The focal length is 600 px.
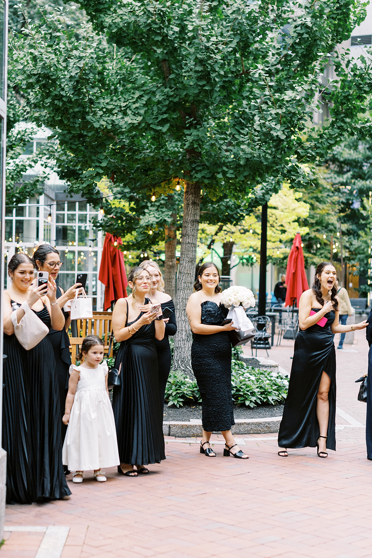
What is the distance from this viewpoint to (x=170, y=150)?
9.96m

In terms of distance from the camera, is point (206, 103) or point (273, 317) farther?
point (273, 317)

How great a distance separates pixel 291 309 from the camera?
2303 centimetres

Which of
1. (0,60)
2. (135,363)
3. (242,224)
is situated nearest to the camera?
(0,60)

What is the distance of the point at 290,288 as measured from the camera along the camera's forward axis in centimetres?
1606

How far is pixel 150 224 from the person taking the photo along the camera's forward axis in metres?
14.7

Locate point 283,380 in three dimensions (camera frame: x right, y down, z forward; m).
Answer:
(1.48, 1.54, 9.17)

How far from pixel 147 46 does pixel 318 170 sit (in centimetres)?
2554

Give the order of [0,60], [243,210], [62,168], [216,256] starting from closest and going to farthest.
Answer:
[0,60]
[62,168]
[243,210]
[216,256]

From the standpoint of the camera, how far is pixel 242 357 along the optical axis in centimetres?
1305

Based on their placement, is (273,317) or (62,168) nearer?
(62,168)

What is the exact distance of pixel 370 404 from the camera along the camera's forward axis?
647cm

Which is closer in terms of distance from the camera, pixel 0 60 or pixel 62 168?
pixel 0 60

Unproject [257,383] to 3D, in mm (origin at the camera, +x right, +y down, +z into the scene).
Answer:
(1031, 1504, 8664)

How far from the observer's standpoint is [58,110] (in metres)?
8.36

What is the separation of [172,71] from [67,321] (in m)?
4.48

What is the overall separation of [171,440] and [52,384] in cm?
259

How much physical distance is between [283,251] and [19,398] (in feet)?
80.9

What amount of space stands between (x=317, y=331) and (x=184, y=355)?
10.2ft

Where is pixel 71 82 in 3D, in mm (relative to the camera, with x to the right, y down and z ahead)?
(-1532, -2636, 8094)

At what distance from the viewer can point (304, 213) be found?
83.6ft

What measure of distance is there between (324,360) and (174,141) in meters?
6.28

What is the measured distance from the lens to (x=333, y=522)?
175 inches
